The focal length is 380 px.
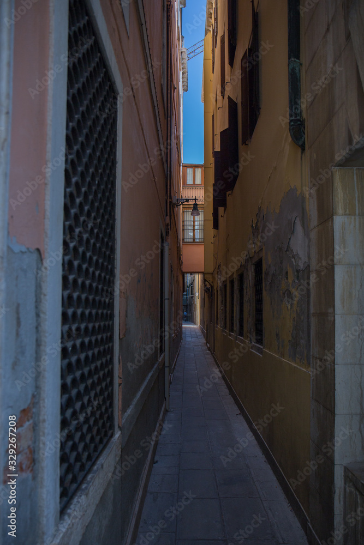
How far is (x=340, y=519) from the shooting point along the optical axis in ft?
8.07

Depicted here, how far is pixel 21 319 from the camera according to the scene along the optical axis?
3.51ft

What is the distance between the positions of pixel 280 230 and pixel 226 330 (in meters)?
6.43

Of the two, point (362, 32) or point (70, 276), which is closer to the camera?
point (70, 276)

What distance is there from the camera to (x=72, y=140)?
1484 mm

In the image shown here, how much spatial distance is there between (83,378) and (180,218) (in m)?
17.8

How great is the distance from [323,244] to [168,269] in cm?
454

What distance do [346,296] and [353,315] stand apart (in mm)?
140

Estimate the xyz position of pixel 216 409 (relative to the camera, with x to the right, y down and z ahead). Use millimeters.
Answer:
(650, 2546, 7012)

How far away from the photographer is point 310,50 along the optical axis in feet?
10.1

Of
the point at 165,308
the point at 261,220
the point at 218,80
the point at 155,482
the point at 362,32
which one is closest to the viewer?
the point at 362,32

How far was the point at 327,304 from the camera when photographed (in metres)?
2.68

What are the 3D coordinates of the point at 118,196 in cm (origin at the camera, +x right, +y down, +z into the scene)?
(-40, -47, 234)

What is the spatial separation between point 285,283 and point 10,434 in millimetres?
3212

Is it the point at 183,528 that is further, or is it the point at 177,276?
the point at 177,276

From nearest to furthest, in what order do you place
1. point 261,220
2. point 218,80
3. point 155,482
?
point 155,482 → point 261,220 → point 218,80

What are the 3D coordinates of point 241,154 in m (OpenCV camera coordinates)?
(1.10, -2.18, 6.96)

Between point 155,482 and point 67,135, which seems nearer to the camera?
point 67,135

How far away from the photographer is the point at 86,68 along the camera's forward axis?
1.71 m

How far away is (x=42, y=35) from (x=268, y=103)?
404 cm

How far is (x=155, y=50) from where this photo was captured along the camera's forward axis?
511cm

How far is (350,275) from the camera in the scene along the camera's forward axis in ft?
8.43

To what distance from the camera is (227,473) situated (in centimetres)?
423
